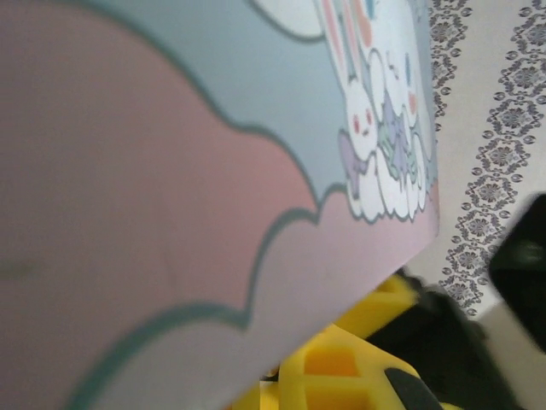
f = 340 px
Could you estimate how far the point at (502,274) is from the camera? Use inches. Digits only.
5.1

What's the distance to the point at (536,175) from the camera position? Use inches. Digits only.
20.1

Estimate the extra distance from the camera to the point at (508,14) compared with the point at (310,366). Use inches. Digits only.
16.9

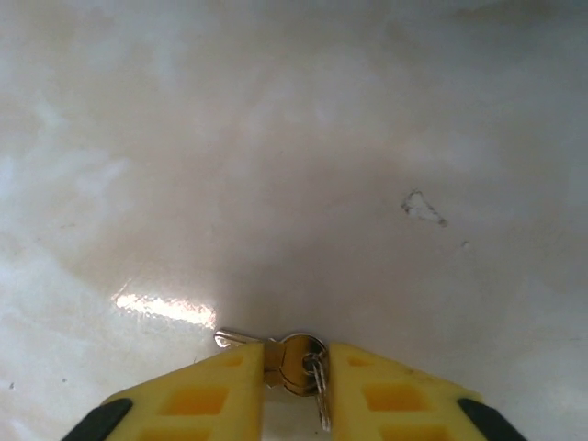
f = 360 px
Could you estimate how far the point at (554,326) is from the camera? Use inches. Digits only.
3.5

What's the distance to the point at (207,247) from the camera position? Use inches. Digits only.
3.7

